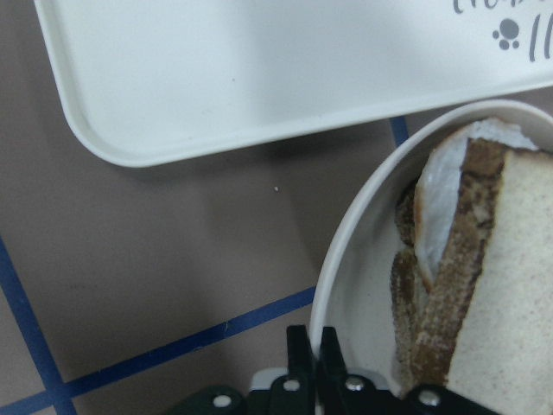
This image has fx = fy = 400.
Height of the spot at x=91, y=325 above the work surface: 0 centimetres
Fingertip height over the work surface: 9 centimetres
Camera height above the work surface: 24 centimetres
